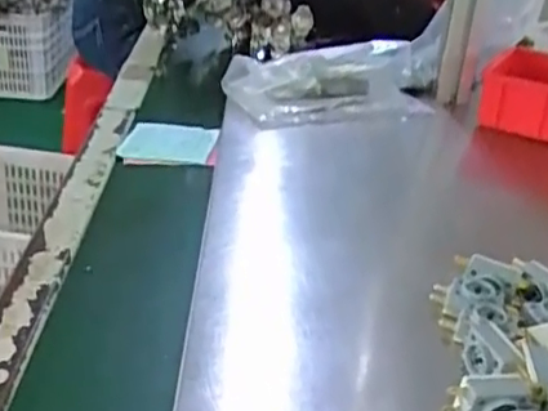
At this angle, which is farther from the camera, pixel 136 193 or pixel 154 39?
pixel 154 39

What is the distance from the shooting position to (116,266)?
0.614m

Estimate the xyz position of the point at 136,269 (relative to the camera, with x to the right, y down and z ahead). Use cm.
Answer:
(-10.9, 5.1, 61.3)

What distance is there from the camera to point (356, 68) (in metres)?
0.977

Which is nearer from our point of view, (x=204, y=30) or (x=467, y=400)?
(x=467, y=400)

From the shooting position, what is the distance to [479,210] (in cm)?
103.7

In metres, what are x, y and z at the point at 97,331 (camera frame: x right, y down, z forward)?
(-0.122, 0.088, 0.539)

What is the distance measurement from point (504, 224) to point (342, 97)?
0.283m

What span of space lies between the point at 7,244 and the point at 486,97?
1.068 metres

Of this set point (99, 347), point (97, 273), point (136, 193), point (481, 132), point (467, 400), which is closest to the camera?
point (467, 400)

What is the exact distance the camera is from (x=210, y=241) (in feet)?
2.115

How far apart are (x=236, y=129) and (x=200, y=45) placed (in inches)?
15.23

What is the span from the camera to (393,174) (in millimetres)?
1027

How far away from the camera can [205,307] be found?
0.551 meters

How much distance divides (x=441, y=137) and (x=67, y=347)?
60.9 centimetres

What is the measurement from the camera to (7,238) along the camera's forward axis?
5.228 ft

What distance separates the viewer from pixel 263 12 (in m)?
1.066

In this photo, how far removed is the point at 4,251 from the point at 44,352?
116.7cm

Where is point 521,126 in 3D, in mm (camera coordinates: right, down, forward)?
(280, -89, 886)

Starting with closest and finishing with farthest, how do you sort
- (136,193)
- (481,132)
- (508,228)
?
1. (136,193)
2. (481,132)
3. (508,228)

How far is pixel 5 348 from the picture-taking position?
0.507 m

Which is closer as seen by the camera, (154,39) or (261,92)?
(261,92)

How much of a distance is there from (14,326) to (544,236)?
2.489ft
